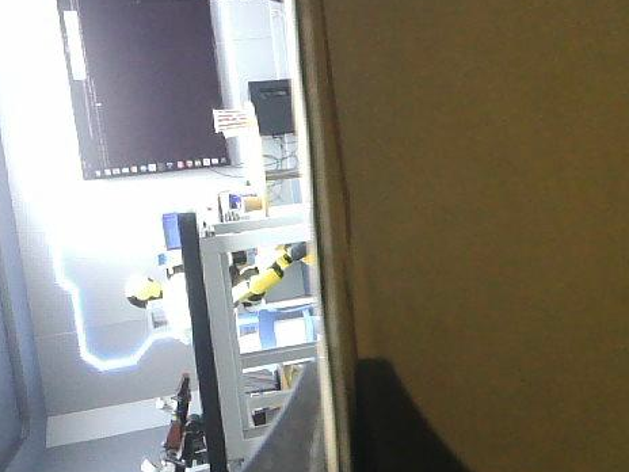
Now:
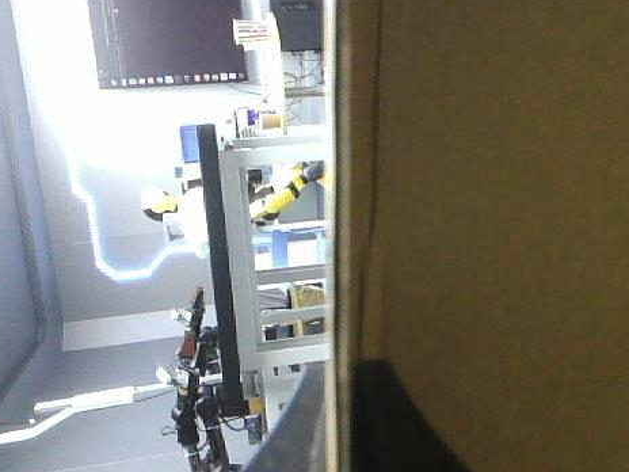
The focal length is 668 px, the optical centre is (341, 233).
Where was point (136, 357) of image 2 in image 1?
[121, 450]
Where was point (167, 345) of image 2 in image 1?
[153, 436]
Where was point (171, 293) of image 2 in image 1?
[157, 381]
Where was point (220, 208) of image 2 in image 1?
[202, 291]
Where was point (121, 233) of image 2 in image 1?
[106, 322]
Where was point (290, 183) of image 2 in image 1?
[274, 264]
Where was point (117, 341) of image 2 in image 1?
[102, 433]
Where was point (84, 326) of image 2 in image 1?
[68, 420]
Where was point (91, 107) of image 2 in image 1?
[75, 198]
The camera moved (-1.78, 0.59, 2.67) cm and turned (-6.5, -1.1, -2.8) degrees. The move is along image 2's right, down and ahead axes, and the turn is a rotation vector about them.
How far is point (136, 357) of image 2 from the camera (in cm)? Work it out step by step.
In image 1: (121, 450)
Lens distortion: small
With the camera's turn undone = (121, 450) rotated by (6.5, 1.1, 2.8) degrees = (133, 358)
Disparity in x = 133 − 136 = -3 px, too small to triangulate
Estimated depth ≈ 538.1 cm
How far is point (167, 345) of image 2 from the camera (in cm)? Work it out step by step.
In image 1: (153, 436)
Lens distortion: small
With the camera's turn undone = (153, 436) rotated by (6.5, 1.1, 2.8) degrees = (164, 346)
Disparity in x = 164 − 167 = -3 px, too small to triangulate
Estimated depth ≈ 552.5 cm
